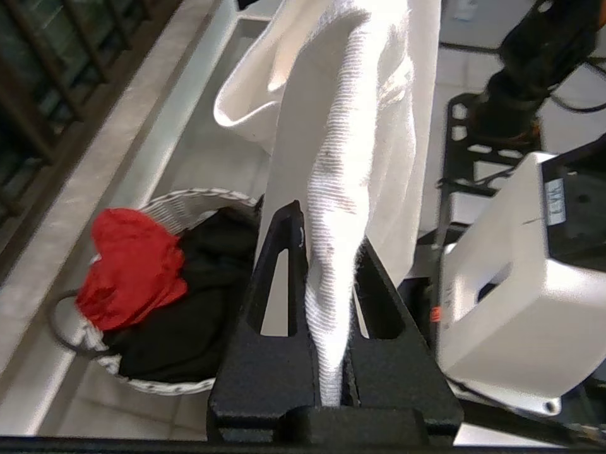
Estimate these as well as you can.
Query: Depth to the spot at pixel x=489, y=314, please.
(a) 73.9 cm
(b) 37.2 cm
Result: (b) 37.2 cm
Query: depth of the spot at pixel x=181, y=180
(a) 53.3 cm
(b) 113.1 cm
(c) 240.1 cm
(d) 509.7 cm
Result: (b) 113.1 cm
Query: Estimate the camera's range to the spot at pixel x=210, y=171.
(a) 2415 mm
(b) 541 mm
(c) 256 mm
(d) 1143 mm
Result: (d) 1143 mm
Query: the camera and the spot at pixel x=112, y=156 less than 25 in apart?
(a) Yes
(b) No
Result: (b) No
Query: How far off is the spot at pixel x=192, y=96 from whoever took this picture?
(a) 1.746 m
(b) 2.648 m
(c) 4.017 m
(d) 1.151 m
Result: (d) 1.151 m
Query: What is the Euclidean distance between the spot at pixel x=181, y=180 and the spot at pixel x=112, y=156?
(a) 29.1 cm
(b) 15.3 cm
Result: (a) 29.1 cm
